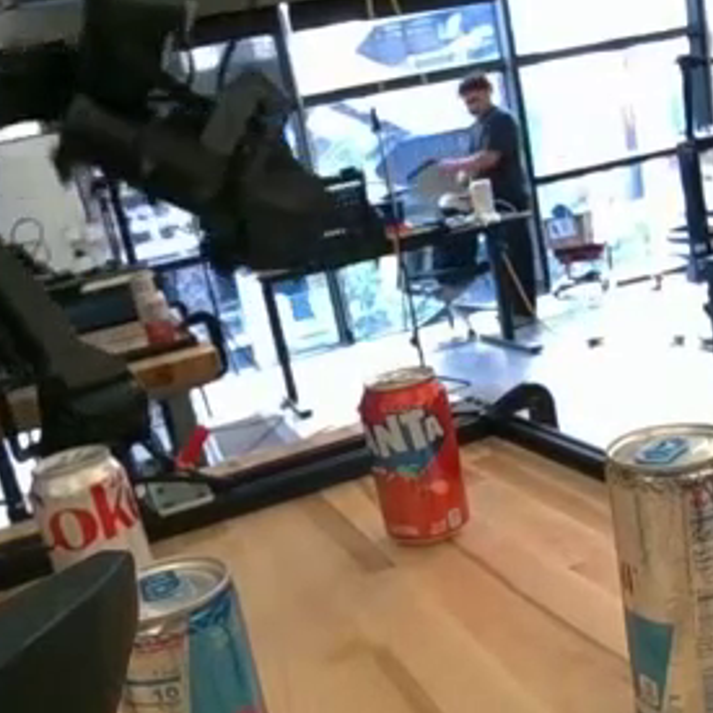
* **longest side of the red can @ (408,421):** 5.0 inches.
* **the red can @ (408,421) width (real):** 2.5 inches.
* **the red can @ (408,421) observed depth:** 23.5 inches.
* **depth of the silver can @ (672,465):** 12.8 inches.
